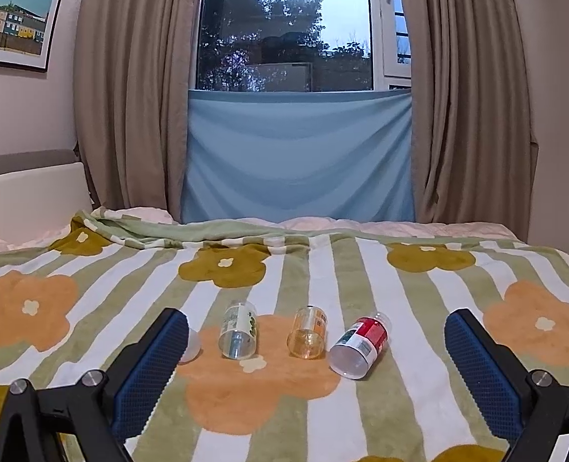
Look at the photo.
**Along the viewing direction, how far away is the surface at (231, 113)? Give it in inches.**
48.9

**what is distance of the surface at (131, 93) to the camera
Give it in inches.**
41.4

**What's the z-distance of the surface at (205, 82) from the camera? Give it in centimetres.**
124.6

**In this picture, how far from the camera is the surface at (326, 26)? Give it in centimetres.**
108.8

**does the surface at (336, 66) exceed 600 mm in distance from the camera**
Yes

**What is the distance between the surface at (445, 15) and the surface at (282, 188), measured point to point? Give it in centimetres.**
97.8

